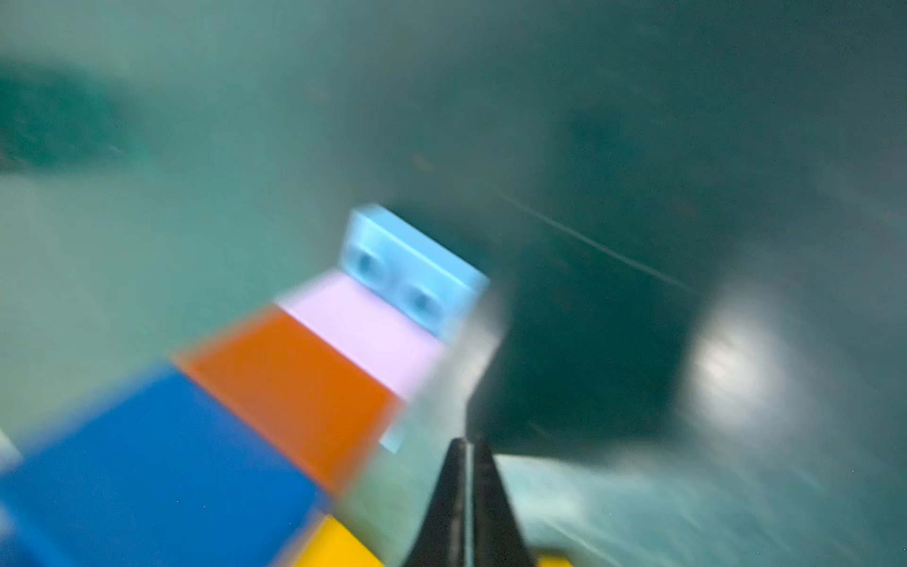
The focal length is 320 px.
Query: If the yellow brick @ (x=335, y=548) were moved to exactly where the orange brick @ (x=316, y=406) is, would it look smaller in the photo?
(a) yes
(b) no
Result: b
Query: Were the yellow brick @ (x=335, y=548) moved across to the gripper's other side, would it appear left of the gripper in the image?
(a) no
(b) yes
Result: a
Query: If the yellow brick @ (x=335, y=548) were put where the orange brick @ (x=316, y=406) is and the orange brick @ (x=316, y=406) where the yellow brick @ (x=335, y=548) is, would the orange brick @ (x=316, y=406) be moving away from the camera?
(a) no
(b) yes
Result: b
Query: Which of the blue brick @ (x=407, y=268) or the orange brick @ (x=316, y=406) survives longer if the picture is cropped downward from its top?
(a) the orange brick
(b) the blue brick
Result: a
